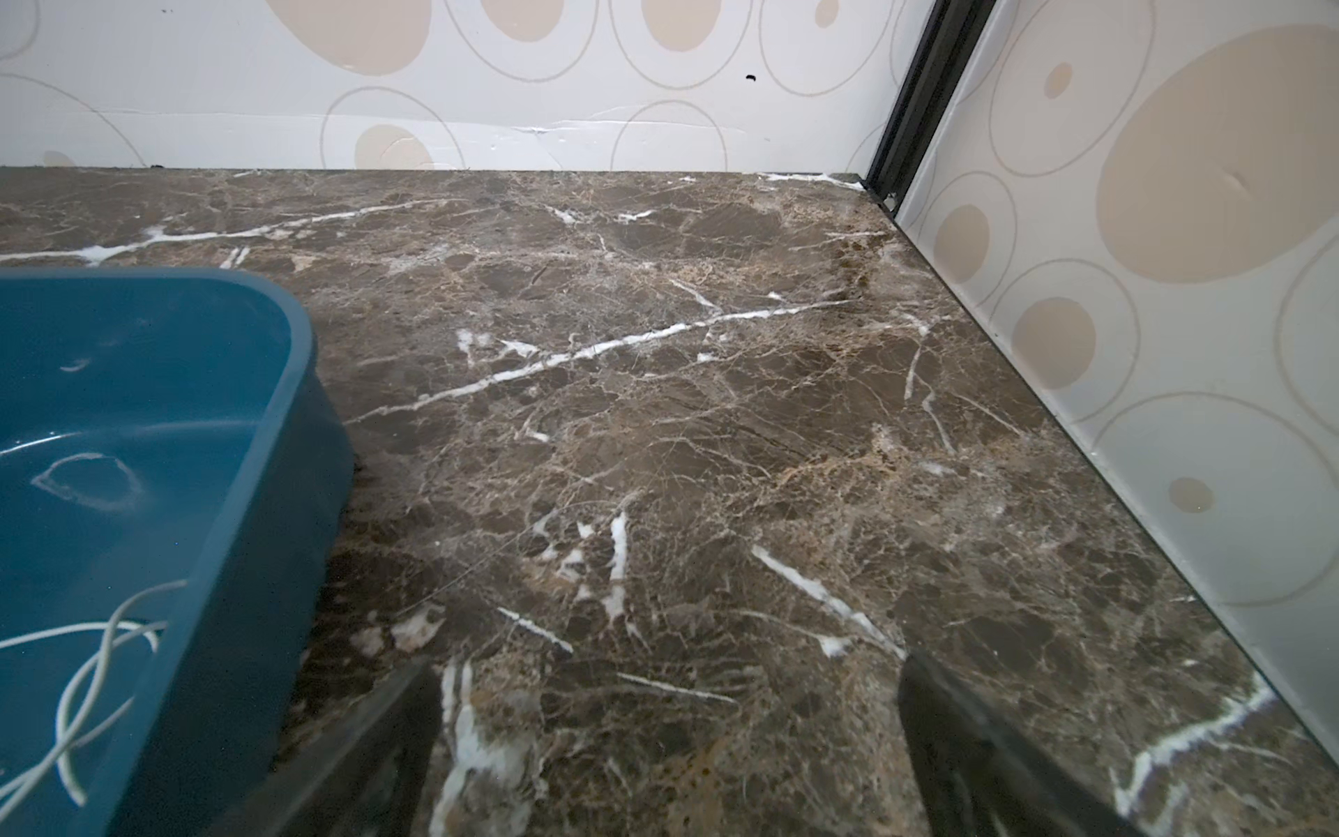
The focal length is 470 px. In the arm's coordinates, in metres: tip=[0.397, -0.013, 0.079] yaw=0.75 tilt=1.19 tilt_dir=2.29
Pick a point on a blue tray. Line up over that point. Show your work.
Blue tray: pixel (178, 457)
Spot straight below the gripper: (649, 741)
Gap right in the image ≈ -0.186 m
Gap up in the image ≈ 0.085 m
Image right, in the arm's axes = (cos(yaw), sin(yaw)) = (cos(0.75), sin(0.75)) = (0.732, 0.682)
Image up, in the arm's axes = (-sin(yaw), cos(yaw)) = (-0.682, 0.732)
Move = gap right * image right + gap up * image up = -0.186 * (0.732, 0.682) + 0.085 * (-0.682, 0.732) = (-0.194, -0.065) m
Goal = tip + move = (0.397, -0.013) + (-0.194, -0.065) = (0.203, -0.078) m
Length of the move = sqrt((-0.194)^2 + (-0.065)^2) = 0.205 m
Lined up already (within 0.02 m)? 0.205 >= 0.02, so no
